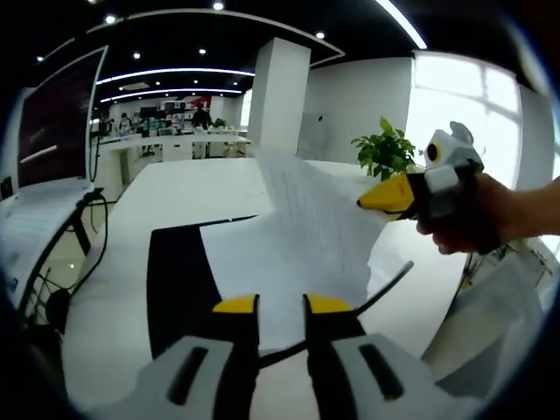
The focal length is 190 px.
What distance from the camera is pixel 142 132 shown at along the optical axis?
3874 millimetres

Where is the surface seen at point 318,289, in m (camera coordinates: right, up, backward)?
(0.055, -0.118, -0.253)

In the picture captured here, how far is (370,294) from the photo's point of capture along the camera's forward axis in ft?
0.794

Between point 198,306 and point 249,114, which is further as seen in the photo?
point 249,114

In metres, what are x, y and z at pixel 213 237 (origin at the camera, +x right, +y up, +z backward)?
(-0.134, -0.054, -0.344)

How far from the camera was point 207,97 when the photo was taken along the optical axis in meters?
5.593

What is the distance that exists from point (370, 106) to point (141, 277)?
3.245 meters

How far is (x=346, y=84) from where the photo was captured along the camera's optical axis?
8.755 feet

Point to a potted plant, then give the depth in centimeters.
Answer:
[385, 153], 81.4 centimeters

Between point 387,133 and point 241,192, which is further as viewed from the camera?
point 387,133

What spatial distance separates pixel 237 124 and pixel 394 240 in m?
6.832

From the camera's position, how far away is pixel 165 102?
3.466 m

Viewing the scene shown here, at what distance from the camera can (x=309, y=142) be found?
11.580 feet

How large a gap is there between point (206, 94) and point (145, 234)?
7.228 metres

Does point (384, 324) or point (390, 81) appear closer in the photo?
point (384, 324)

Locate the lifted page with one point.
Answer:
[306, 220]

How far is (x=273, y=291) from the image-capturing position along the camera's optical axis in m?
0.245

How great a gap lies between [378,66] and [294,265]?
3.408m

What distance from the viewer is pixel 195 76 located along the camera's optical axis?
4428mm
